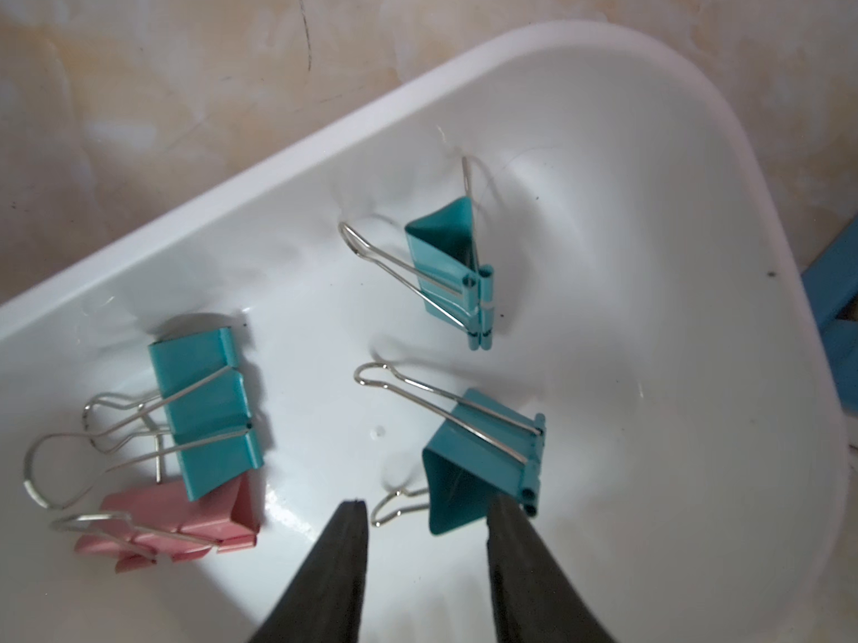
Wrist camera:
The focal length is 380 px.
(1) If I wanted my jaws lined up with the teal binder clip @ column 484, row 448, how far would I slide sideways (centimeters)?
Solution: 1.9 cm to the right.
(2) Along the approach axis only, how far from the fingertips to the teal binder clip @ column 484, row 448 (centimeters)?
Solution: 2.5 cm.
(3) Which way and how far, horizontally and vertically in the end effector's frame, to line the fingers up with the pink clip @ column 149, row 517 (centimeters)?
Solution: 9.9 cm to the left, 3.2 cm down.
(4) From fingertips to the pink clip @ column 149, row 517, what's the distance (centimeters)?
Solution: 10.7 cm.
